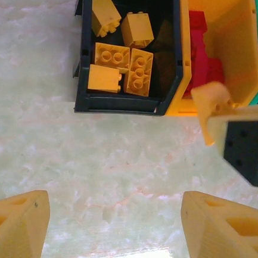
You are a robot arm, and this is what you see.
> The orange bin at pixel (226, 14) — how far ahead of the fingertips along the approach axis in centimeters?
32.5 cm.
> Give the two-axis move, ignoring depth, that centers the gripper on the orange bin at pixel (226, 14). Give it in centimeters.
16.8 cm to the right / 3.4 cm up.
